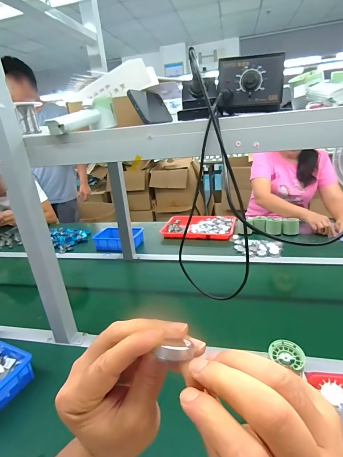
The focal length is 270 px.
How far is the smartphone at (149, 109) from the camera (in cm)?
60.3
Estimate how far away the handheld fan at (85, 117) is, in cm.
52.7
